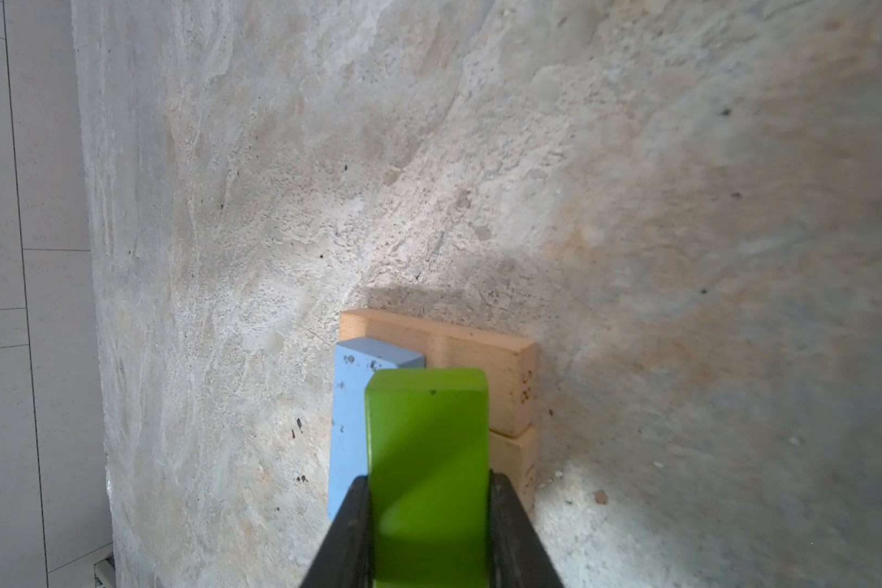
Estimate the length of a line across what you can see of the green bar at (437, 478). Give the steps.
True size ≈ 2.8 cm
Opposite edges: (369, 478), (488, 478)
Size in pixels = 488 - 369 = 119 px
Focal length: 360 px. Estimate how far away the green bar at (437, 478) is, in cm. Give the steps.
Distance = focal length · true size / size in pixels = 360 · 2.8 / 119 = 8.5 cm
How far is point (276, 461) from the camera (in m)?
0.200
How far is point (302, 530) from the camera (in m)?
0.190
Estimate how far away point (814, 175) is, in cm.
7.6
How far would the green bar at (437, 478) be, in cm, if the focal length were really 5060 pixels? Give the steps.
Distance = focal length · true size / size in pixels = 5060 · 2.8 / 119 = 119.1 cm
